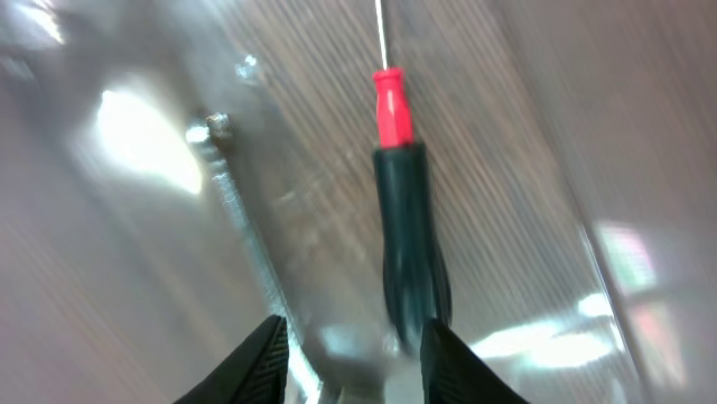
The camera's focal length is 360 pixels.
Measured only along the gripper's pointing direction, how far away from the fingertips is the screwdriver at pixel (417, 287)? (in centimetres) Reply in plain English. The gripper's remaining advance to be level with the screwdriver at pixel (417, 287) is 3.1 centimetres.
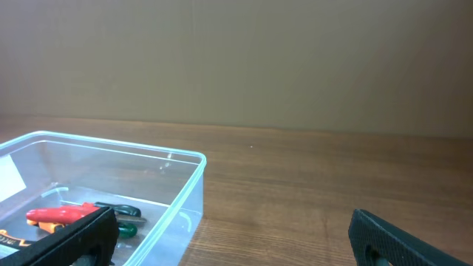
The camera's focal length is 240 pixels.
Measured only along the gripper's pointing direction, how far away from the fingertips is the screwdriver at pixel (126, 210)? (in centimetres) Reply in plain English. The gripper's remaining advance to be level with the screwdriver at pixel (126, 210) is 19.4 centimetres.
